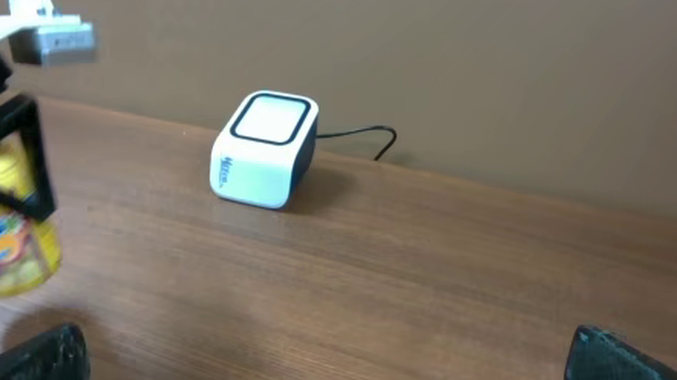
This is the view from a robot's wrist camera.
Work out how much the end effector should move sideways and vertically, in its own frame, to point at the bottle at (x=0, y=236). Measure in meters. 0.196 m to the left and 0.090 m down
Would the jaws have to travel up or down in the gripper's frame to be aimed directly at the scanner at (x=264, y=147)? down
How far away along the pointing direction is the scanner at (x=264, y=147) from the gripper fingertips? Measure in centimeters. ~39.4 cm
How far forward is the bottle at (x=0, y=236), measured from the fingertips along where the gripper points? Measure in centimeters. ~17.7 cm
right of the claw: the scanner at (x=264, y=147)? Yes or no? no
